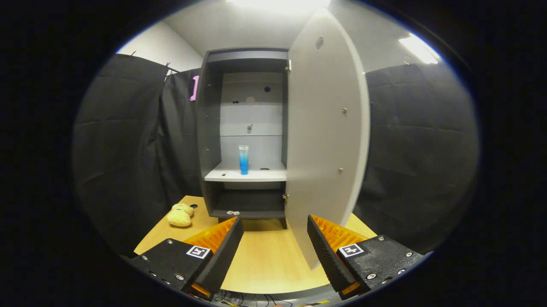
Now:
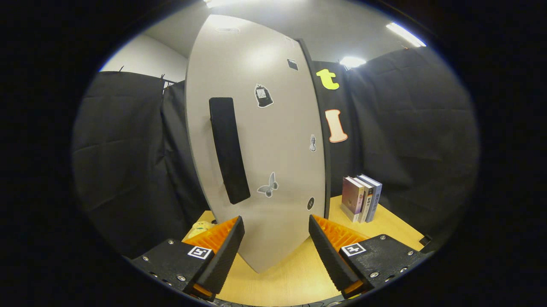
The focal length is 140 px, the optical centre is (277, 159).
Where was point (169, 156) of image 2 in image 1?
[160, 140]
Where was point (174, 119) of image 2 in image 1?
[173, 103]
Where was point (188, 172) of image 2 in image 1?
[178, 161]
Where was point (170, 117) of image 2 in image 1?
[168, 101]
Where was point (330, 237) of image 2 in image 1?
on the gripper
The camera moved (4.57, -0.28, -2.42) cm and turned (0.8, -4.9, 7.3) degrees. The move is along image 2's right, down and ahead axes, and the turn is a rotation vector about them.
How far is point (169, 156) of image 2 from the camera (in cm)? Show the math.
Match in image 1: (160, 140)
Lens distortion: too large to triangulate
Depth ≈ 93.1 cm
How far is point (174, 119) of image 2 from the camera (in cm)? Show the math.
Match in image 1: (173, 103)
Lens distortion: too large to triangulate
Depth ≈ 94.5 cm
